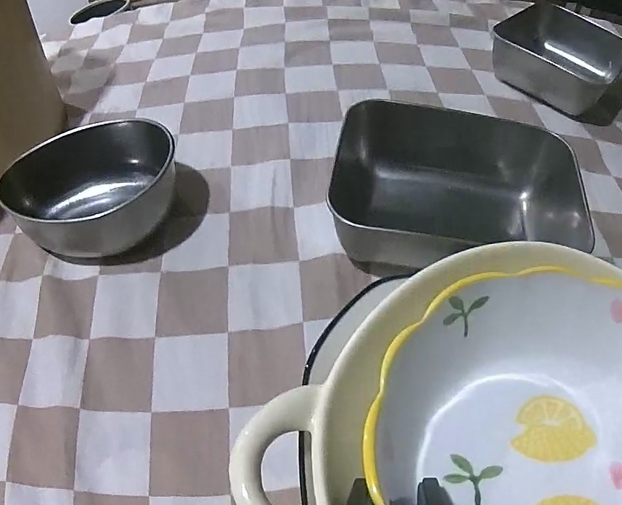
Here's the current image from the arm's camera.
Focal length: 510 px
How much distance lies between the spot at <458, 169> and the lemon bowl at <542, 412>, point to point? Report lengths in cm. Answer in a sentence. (Use 'not visible' if it's out of view.) That's roughly 17.3 centimeters.
How much is the distance from the checked table at <94, 339> to the spot at <393, 410>? Report lengths in cm. Tell me briefly. (Use 'not visible' if it's out of view.) Looks like 16.5 centimeters.
Which is at less depth: the spot at <587, 336> or the spot at <284, 450>? Answer in a sentence. The spot at <587, 336> is the nearer one.
Estimate the true distance between the spot at <292, 132> and the spot at <361, 448>. Report lengths in cm. Tell me briefly. approx 24.2 centimeters
